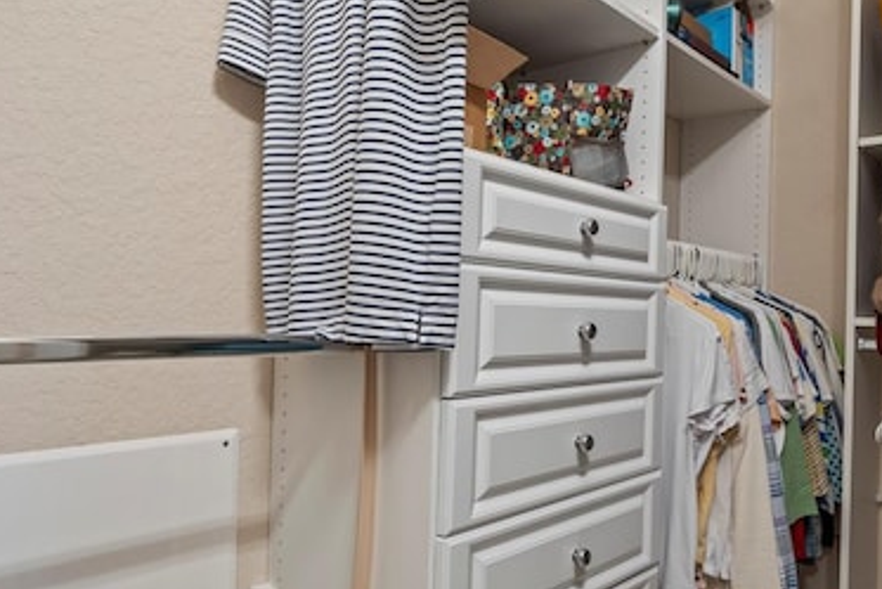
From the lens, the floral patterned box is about 1.5 m away.
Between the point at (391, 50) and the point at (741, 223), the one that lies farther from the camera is the point at (741, 223).
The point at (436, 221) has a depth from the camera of 1.2 m.
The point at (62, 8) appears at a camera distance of 1.3 m.
